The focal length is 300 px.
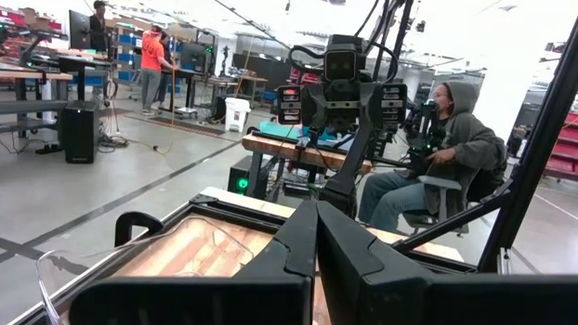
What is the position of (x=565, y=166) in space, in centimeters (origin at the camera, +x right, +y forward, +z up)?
(438.4, 471.7, -6.7)

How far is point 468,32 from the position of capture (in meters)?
4.638

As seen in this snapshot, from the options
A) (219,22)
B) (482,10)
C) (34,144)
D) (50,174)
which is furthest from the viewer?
(219,22)

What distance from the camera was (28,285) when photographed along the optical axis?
1559 millimetres

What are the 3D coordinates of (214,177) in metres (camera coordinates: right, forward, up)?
(-0.878, 3.530, -0.180)

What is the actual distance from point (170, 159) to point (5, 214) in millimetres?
1857

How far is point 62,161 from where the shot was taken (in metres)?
3.172

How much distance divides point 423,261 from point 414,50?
4.933m

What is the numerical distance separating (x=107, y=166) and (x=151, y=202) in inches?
39.97

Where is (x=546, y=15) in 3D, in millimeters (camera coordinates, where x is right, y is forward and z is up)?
(3686, 4262, 2105)

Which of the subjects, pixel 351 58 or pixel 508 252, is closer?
pixel 351 58

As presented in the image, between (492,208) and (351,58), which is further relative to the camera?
(492,208)

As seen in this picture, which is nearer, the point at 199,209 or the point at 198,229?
the point at 198,229

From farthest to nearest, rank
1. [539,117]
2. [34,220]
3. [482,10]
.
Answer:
1. [482,10]
2. [34,220]
3. [539,117]

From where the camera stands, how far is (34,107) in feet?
10.203

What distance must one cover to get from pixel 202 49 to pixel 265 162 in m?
3.892

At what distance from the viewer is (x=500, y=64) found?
4581 mm

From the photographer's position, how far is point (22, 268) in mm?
1656

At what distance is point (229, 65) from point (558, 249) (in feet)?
17.657

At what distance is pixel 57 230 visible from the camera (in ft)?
6.704

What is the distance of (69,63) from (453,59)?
5371 mm

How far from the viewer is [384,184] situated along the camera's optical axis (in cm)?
212.8

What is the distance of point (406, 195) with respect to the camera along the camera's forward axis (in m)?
1.923
